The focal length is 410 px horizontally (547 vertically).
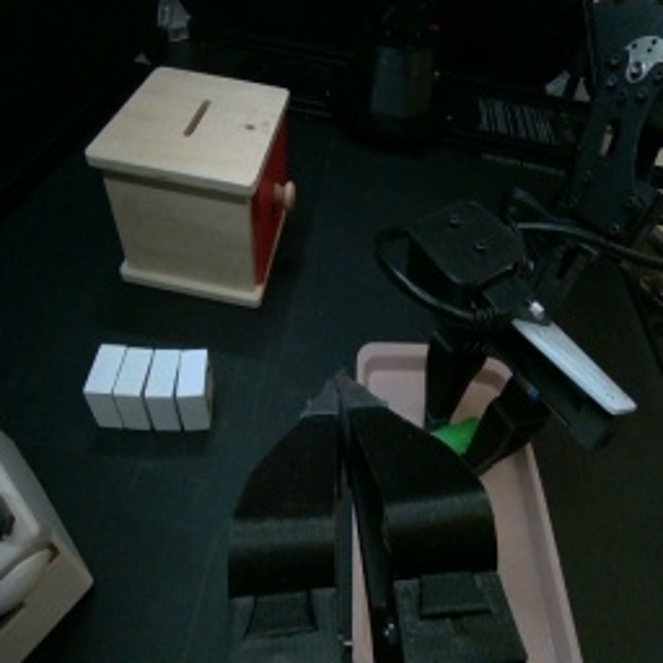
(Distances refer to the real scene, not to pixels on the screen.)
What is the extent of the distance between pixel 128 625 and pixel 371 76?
57.5cm

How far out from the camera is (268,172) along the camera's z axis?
395mm

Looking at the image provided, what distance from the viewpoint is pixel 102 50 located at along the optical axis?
632mm

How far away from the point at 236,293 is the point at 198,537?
0.188 m

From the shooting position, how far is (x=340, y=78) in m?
0.679

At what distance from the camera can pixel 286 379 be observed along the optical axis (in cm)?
37.6

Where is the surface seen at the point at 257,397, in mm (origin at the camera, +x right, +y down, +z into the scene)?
(-67, 42, 364)

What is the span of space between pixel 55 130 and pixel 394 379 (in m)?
0.535

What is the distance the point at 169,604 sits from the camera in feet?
0.895

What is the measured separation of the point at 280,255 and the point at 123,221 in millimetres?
164

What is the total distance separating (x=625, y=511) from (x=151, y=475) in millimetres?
390

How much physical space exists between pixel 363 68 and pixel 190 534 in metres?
0.533

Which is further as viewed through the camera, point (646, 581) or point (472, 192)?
point (472, 192)

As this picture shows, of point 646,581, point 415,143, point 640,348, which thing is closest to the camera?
point 646,581

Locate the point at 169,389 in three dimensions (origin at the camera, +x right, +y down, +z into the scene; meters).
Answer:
(-0.127, 0.032, 0.316)

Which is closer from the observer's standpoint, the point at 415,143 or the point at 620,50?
the point at 620,50

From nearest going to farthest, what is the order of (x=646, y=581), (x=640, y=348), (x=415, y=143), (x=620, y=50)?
(x=620, y=50)
(x=646, y=581)
(x=640, y=348)
(x=415, y=143)

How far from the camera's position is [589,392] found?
0.205 meters

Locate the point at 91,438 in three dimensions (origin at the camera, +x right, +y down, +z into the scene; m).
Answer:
(-0.199, 0.065, 0.333)

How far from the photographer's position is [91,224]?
1.569 feet

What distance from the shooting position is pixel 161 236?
1.301 ft

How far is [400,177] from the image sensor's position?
56.9cm

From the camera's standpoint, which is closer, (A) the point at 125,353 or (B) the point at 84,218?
(A) the point at 125,353
